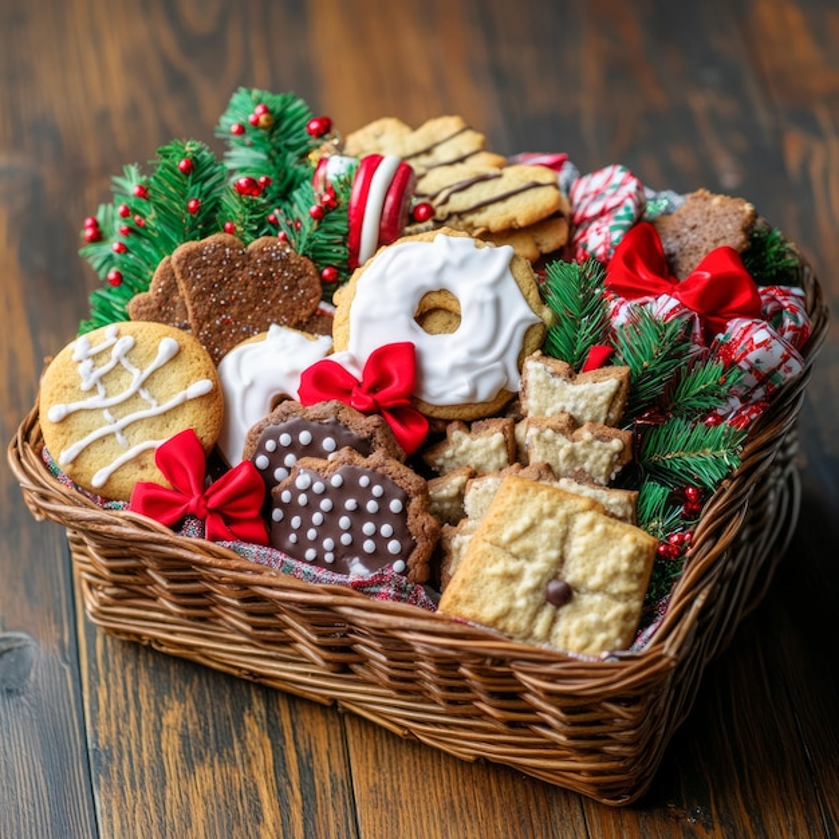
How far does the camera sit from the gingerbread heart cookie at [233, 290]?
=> 78.5 centimeters from the camera.
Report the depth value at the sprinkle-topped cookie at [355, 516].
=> Estimated at 72.3 centimeters.
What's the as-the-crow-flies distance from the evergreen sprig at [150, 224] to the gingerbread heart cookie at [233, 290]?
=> approx 5.9 centimeters
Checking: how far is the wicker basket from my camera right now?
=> 67.5 centimeters or so.
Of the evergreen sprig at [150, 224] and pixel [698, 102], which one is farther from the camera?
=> The more distant is pixel [698, 102].
